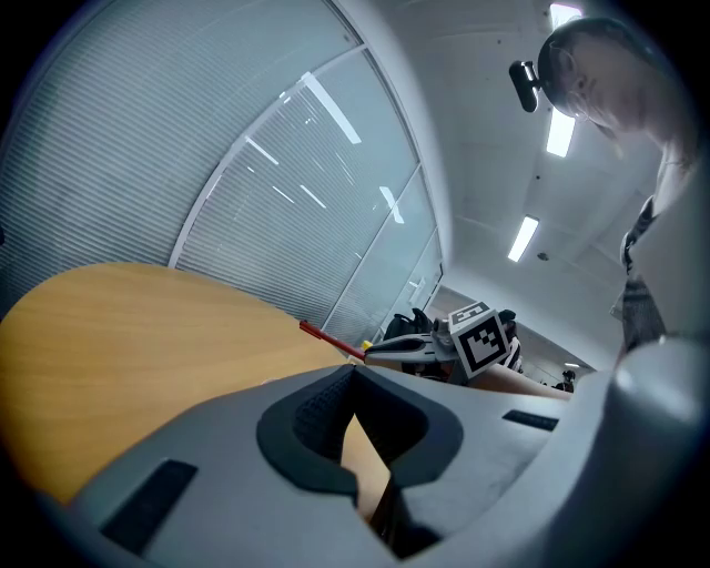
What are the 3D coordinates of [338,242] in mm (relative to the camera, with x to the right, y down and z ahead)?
(-108, -294, 1138)

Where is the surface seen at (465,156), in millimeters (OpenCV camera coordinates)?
(1574, -1821, 1785)

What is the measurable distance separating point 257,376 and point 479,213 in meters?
3.69

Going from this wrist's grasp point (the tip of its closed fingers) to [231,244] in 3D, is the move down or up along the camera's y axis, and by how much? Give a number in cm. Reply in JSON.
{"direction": "up", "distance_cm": 24.3}

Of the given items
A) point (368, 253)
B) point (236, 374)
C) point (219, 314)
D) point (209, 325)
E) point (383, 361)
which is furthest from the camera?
point (368, 253)

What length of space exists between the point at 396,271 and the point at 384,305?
455 millimetres

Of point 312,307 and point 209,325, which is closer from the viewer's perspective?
point 209,325

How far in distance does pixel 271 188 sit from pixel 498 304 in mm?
4409

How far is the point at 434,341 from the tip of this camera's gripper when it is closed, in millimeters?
168

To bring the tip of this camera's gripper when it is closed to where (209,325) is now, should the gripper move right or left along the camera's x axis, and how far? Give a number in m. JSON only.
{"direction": "left", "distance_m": 0.431}

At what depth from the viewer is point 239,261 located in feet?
2.41

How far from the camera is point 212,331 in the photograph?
0.38 m

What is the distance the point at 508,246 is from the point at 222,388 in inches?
169.33

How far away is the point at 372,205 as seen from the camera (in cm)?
120.4

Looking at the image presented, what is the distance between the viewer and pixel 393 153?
1.10m

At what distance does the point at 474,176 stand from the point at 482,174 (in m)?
0.13

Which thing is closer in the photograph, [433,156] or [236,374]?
[236,374]

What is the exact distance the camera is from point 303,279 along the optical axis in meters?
1.06

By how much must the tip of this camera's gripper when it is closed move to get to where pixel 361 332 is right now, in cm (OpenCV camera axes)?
(6.8, 50.3, 180.4)

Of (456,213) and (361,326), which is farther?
(456,213)

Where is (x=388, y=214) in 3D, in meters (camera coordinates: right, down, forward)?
(0.297, -0.610, 1.378)

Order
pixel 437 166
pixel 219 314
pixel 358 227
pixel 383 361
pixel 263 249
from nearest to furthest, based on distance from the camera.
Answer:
1. pixel 383 361
2. pixel 219 314
3. pixel 263 249
4. pixel 358 227
5. pixel 437 166

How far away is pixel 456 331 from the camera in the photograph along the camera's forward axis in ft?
0.57

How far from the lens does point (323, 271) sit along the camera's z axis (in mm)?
1150

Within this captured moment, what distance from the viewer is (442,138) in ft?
4.63

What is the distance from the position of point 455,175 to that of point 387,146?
164.4 centimetres

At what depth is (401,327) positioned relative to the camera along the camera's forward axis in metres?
0.72
